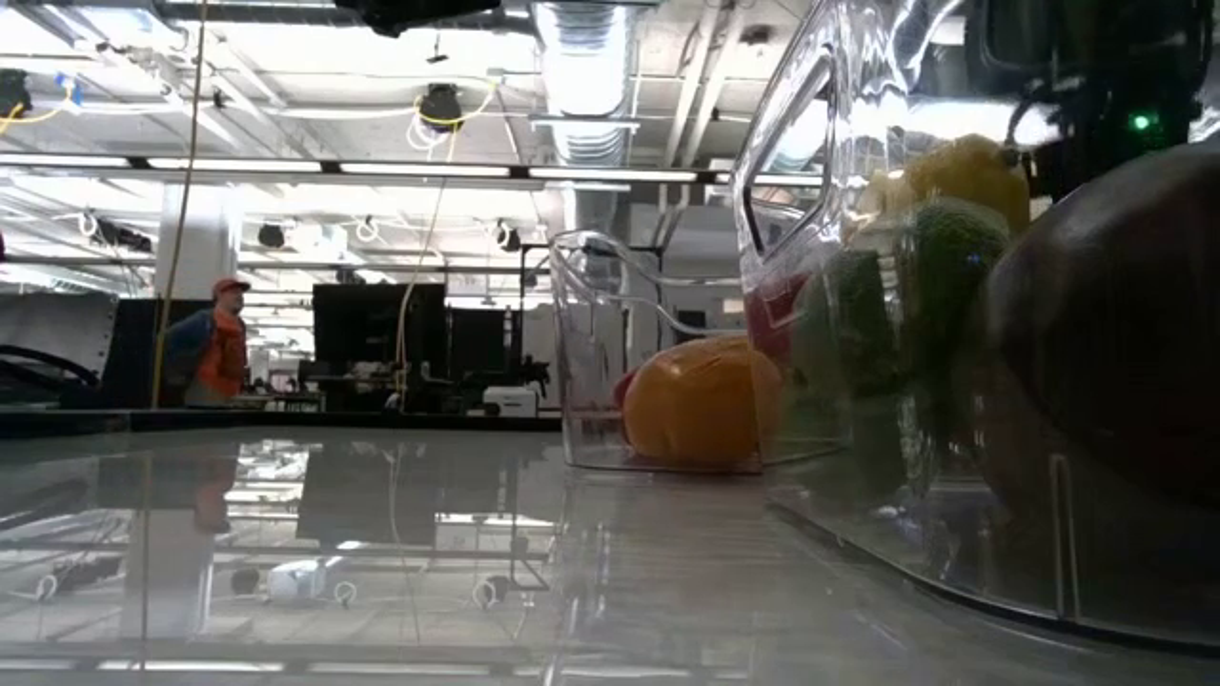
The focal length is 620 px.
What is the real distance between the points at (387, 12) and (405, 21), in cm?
2.2
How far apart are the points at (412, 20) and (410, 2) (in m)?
0.011
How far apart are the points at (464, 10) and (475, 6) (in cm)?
0.8
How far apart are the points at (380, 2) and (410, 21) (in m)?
0.023
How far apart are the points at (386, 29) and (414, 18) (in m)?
0.036
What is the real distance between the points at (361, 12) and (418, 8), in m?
0.045
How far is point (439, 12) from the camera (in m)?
0.432
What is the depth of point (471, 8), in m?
0.431
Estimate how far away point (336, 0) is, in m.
0.405
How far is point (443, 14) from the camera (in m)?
0.432
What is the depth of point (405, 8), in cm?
43.1
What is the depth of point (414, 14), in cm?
43.2
